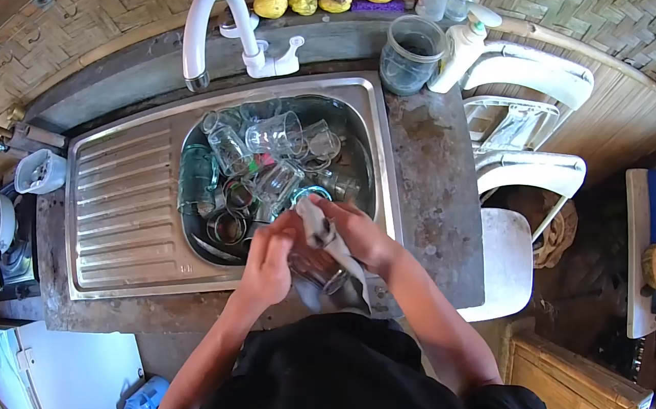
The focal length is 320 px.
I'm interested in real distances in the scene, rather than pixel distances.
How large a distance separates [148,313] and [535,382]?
138.8 centimetres

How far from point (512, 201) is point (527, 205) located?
0.263 feet

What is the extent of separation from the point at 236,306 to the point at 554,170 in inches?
35.88

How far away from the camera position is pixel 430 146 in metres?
0.57

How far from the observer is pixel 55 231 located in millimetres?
552

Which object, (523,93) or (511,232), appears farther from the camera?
(511,232)

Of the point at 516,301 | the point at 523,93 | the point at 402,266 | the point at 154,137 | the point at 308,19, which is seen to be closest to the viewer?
the point at 402,266

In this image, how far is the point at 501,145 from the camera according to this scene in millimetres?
844

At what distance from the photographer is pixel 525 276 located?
0.94 meters

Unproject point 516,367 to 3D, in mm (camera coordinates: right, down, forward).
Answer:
(899, 714, 1125)

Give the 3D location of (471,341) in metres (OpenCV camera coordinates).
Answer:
(0.184, 0.165, 0.337)

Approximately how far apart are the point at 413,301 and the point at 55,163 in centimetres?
78.9

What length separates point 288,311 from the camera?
0.53m

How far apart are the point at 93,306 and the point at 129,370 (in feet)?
3.09

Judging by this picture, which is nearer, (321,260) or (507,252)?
(321,260)

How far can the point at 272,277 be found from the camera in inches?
12.89

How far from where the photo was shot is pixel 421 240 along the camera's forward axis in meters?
0.55

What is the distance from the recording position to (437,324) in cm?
35.1

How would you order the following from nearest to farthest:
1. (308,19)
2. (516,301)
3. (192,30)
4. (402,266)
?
(192,30), (402,266), (308,19), (516,301)

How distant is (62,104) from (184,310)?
532 millimetres

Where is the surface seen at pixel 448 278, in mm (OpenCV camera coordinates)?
(223, 131, 539)

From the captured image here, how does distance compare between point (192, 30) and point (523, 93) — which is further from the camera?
point (523, 93)

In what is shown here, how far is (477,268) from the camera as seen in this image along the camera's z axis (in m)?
0.54
